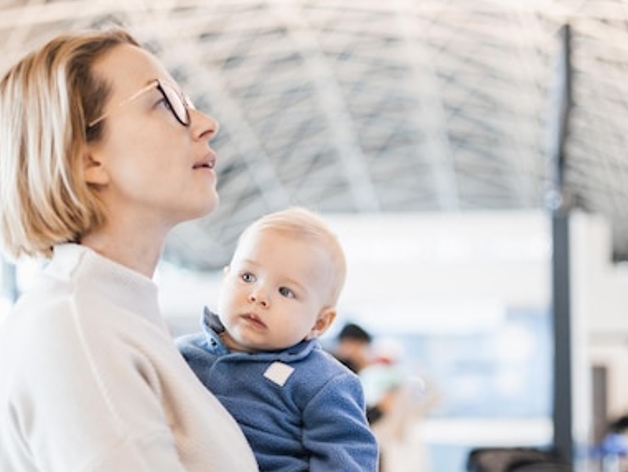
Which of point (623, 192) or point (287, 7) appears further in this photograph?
point (623, 192)

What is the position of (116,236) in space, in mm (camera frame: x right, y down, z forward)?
(-263, 1, 1717)

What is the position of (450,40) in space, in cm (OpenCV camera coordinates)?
(310, -442, 2912)

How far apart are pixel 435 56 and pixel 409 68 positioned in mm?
1604

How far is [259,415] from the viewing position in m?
1.86

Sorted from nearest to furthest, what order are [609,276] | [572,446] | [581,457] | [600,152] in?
[572,446] → [581,457] → [609,276] → [600,152]

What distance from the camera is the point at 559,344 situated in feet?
29.2

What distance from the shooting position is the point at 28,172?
1.67m

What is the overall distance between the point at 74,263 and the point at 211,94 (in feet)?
93.7

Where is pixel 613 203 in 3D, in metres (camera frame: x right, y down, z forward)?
(10.47, -1.12, 44.63)

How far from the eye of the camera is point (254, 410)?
187 cm

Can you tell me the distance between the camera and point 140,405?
1501 millimetres

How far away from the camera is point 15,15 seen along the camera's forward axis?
684 inches

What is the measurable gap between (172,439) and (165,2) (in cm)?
2053

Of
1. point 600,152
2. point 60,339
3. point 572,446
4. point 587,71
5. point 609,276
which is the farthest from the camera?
point 600,152

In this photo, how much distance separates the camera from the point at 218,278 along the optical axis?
28.4 meters

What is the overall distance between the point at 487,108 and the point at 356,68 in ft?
21.4

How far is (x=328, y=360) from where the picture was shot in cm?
202

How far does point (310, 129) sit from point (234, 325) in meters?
38.1

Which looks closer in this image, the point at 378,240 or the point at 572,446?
the point at 572,446

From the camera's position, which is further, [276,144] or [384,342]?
[276,144]

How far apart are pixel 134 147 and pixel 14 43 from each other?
583 inches

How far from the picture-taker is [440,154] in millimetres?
45466
